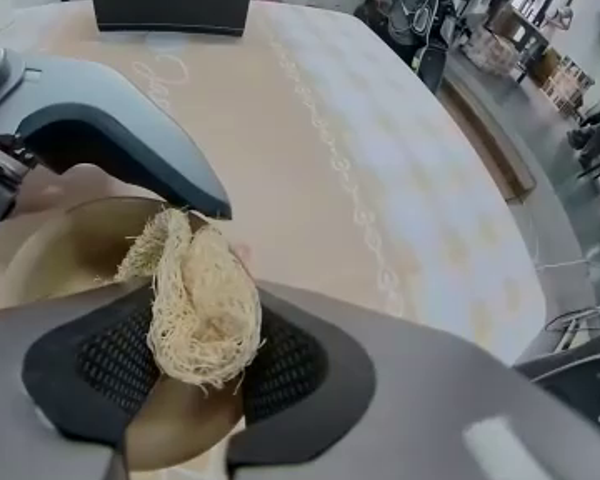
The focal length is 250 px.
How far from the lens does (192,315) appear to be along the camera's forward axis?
8.7 centimetres

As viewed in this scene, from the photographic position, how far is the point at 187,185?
0.321 feet

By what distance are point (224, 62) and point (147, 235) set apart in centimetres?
23.2

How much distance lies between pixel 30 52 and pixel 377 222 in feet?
1.410

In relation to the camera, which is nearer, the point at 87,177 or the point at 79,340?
the point at 79,340

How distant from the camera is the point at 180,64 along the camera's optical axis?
0.200 meters

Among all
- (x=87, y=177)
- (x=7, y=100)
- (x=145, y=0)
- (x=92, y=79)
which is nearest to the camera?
(x=7, y=100)

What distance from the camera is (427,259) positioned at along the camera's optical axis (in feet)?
0.752

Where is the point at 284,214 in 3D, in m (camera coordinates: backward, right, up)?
(-0.188, -0.011, 0.018)

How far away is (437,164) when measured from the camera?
0.287 m

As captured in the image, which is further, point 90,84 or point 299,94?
point 299,94

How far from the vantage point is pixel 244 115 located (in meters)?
0.206

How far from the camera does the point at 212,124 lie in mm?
190

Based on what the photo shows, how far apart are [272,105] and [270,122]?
2.4 cm

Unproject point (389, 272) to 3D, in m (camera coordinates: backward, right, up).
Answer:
(-0.208, 0.068, -0.026)

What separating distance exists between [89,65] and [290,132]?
180 mm

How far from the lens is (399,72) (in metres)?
0.354

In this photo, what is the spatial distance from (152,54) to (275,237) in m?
0.242

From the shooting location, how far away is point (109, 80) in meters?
0.067

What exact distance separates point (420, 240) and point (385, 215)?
4.0 centimetres

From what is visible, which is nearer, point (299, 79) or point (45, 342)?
point (45, 342)

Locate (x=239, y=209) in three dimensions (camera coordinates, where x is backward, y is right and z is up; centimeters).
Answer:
(-17.5, -4.2, 2.1)

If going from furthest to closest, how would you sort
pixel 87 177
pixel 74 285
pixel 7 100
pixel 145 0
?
pixel 145 0 → pixel 87 177 → pixel 74 285 → pixel 7 100
